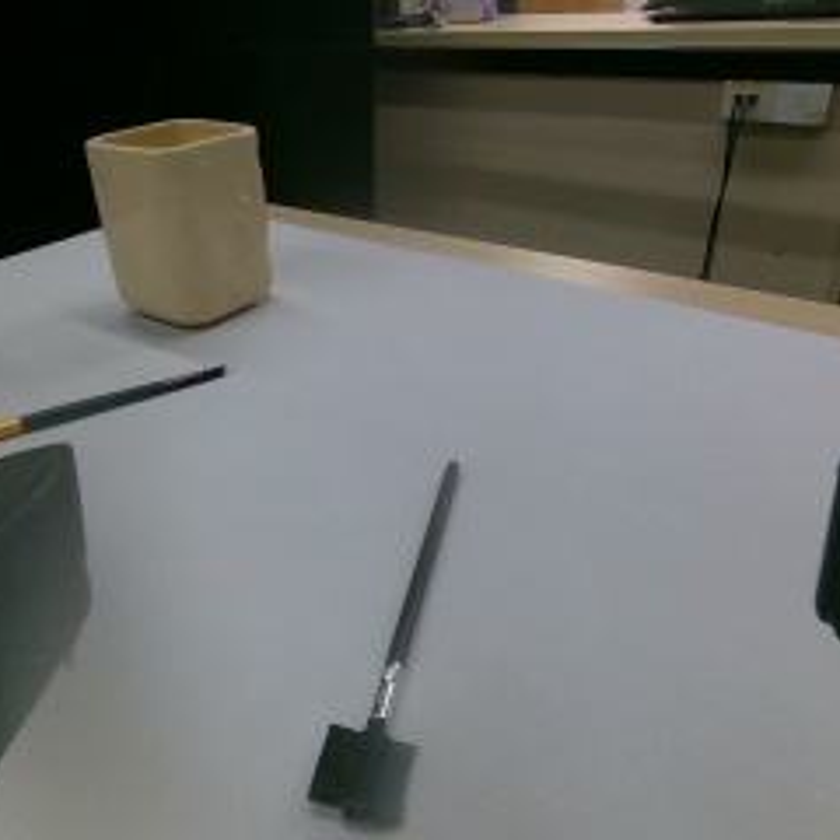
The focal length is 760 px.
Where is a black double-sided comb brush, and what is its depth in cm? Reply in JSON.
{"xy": [358, 782], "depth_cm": 20.1}
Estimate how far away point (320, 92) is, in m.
1.318
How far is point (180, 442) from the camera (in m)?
0.359
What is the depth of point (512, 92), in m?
1.545
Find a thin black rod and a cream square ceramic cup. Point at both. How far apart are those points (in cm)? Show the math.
Thin black rod: pixel (449, 470), depth ≈ 32.0 cm
Cream square ceramic cup: pixel (176, 173), depth ≈ 42.2 cm
Difference across the image ≈ 21.3 cm
Depth difference = 42.2 − 32.0 = 10.2 cm
Total distance = √(difference across the image² + depth difference²) = √(21.3² + 10.2²) = 23.6 cm
